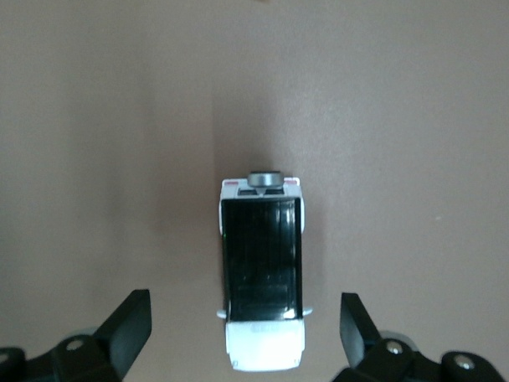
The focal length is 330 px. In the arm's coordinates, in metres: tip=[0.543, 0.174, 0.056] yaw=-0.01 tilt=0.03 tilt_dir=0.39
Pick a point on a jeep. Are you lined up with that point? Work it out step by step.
Jeep: pixel (261, 273)
Where the gripper would land: (249, 286)
Offset right in the picture ≈ 0.007 m
Offset up in the picture ≈ 0.007 m
Picture right, in the arm's axes = (cos(yaw), sin(yaw)) = (cos(-0.01), sin(-0.01)) = (1.000, -0.010)
Picture up, in the arm's axes = (-sin(yaw), cos(yaw)) = (0.010, 1.000)
Move = offset right × picture right + offset up × picture up = 0.007 × (1.000, -0.010) + 0.007 × (0.010, 1.000) = (0.007, 0.007) m
Target = tip + move = (0.543, 0.174) + (0.007, 0.007) = (0.550, 0.181) m
Distance to move = √(0.007² + 0.007²) = 0.010 m
Lined up (within 0.02 m)? 0.010 < 0.02, so yes
